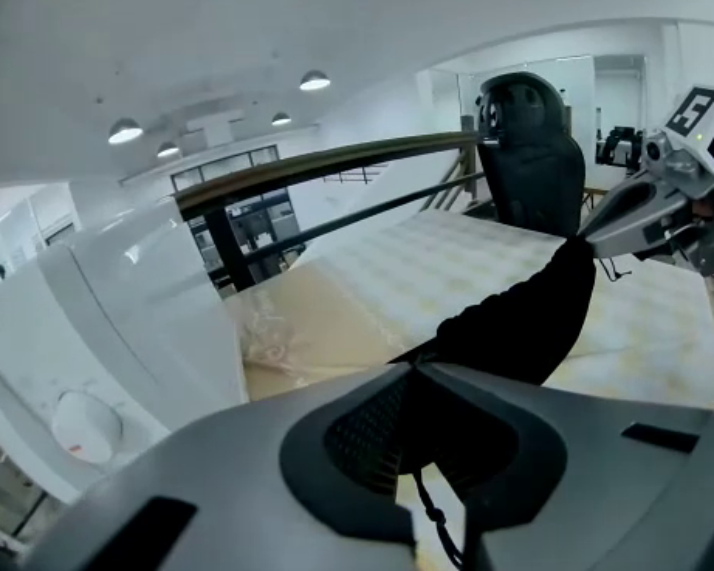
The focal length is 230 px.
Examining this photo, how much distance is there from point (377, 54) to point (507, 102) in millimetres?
4251

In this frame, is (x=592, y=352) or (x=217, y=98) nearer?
(x=592, y=352)

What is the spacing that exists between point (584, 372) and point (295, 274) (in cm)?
58.8

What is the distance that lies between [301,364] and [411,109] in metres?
4.540

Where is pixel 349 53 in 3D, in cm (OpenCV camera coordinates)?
(-38.0, -419.8, 313.2)

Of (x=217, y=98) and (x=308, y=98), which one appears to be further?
(x=308, y=98)

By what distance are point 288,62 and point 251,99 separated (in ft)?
5.500

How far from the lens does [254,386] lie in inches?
12.62

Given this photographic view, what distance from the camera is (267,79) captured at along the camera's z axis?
3.763 m

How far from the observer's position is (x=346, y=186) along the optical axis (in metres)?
6.086

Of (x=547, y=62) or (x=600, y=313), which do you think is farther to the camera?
(x=547, y=62)

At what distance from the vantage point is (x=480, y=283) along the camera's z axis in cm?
37.7

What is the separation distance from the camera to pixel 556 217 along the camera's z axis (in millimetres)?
410

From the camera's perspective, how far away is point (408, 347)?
0.313 metres

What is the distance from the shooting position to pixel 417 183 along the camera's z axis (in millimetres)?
2572

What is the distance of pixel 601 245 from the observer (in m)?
0.128

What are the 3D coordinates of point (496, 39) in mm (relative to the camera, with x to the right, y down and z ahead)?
(1550, -3016, 1580)
